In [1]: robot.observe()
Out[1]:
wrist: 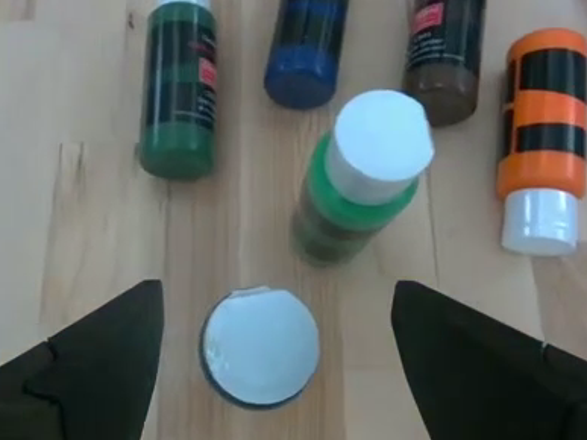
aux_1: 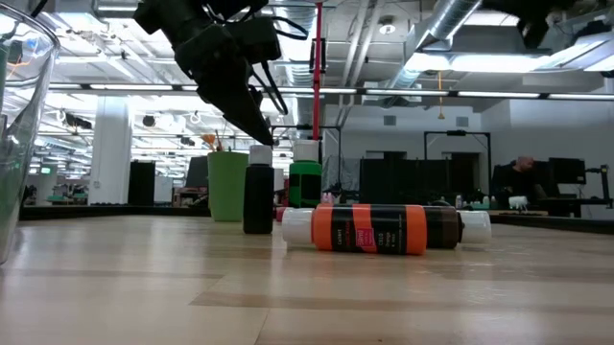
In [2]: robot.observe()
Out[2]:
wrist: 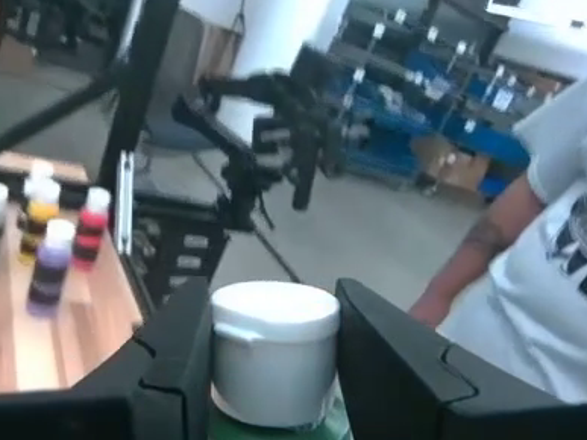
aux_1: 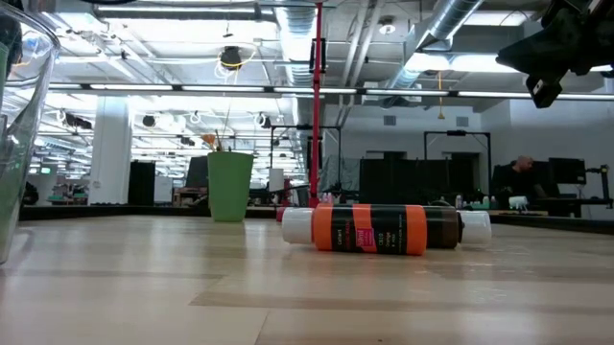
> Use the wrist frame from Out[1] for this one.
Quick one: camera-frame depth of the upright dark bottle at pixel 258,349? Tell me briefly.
Roughly 0.113 metres.
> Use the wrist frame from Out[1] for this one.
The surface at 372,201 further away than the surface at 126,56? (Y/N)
N
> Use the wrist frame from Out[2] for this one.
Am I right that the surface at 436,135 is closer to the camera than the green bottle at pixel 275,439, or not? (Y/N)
N
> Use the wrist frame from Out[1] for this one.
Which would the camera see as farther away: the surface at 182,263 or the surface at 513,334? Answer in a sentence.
It would be the surface at 182,263.
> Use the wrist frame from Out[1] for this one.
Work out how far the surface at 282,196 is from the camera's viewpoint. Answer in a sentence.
It's about 0.231 metres away.
